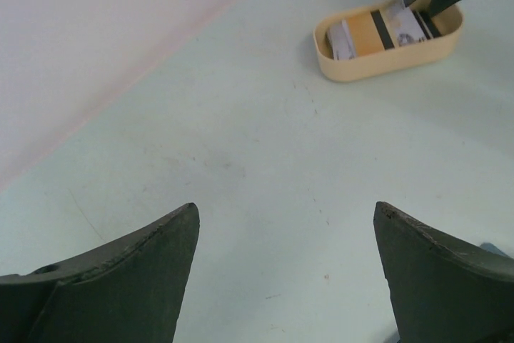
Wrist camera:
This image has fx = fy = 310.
How far should I advance the hand so its fingertips are level with the tan tray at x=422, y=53 (inches)? Return JSON.
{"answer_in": 11.0}

Sideways move to line up with the tan tray, please. Give it in inches. Return JSON. Positive means left.
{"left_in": -6.8}

In this image, is the card holder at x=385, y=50 less than 20 inches from the tips of the fingers? Return JSON.
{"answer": true}

